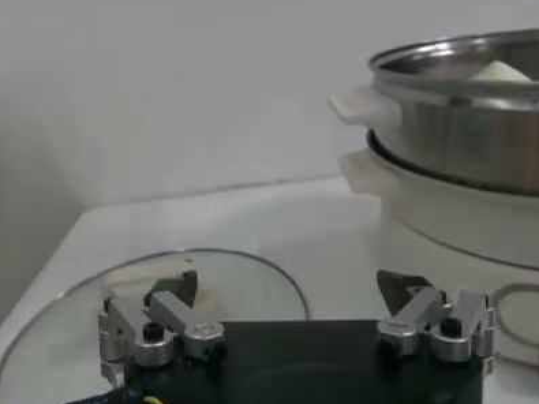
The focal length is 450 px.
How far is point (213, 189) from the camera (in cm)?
74.0
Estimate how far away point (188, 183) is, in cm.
73.4
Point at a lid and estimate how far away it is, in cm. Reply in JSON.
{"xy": [49, 376], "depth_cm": 38.8}
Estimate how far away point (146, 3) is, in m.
0.63
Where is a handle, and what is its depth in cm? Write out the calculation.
Position in the image: (365, 108)
Opposite edges: (330, 107), (399, 107)
Size in pixels = 399 − 330 = 69 px
Real size ≈ 5.7 cm
Distance from the camera = focal length × real size / size in pixels = 450 × 5.7 / 69 = 37.2 cm
